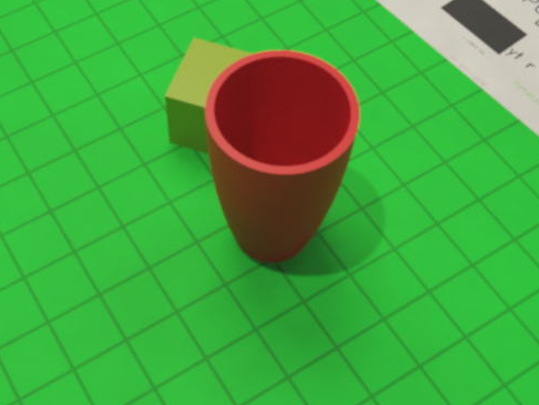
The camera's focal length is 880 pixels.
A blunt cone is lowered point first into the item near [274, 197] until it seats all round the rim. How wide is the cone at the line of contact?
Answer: 4.9 cm
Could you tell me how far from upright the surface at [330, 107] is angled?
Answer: 2°
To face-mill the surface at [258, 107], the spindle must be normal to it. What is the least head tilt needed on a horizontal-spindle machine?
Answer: 4°
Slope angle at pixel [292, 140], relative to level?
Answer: 82°
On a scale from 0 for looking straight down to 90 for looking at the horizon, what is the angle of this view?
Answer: 31°
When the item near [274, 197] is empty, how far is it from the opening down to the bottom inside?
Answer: 8.3 cm
